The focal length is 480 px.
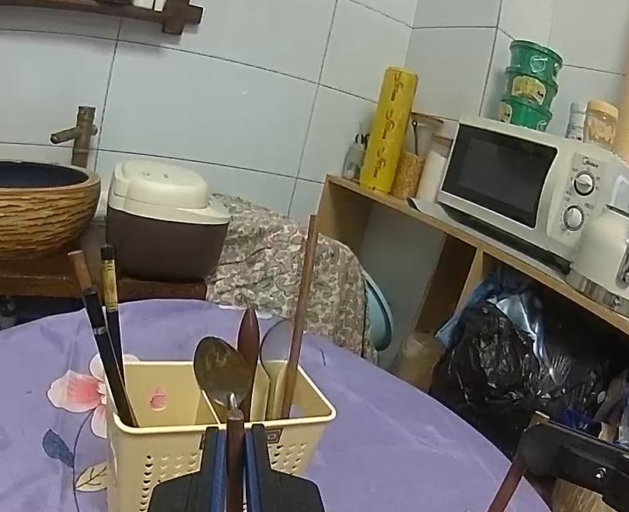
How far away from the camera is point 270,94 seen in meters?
1.322

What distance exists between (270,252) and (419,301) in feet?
1.890

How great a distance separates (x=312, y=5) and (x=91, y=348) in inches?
46.10

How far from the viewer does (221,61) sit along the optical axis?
48.11 inches

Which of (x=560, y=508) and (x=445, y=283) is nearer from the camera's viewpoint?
(x=560, y=508)

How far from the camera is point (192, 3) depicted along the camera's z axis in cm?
112.5

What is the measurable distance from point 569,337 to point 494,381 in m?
0.181

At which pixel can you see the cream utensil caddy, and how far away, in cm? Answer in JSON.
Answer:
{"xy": [162, 455], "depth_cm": 24.5}

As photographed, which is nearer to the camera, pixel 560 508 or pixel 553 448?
pixel 553 448

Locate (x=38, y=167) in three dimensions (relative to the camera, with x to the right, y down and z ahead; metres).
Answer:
(-0.643, -0.230, 0.989)

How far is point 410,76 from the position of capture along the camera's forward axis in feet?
4.136

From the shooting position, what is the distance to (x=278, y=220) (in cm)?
105.4

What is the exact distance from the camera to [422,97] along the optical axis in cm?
142.0

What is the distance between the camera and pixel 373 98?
148.8cm

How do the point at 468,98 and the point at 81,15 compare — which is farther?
the point at 468,98

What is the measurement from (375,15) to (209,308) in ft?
3.754

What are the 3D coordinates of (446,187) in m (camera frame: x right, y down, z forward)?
(0.345, -0.182, 1.202)

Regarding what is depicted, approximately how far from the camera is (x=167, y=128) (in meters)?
1.212
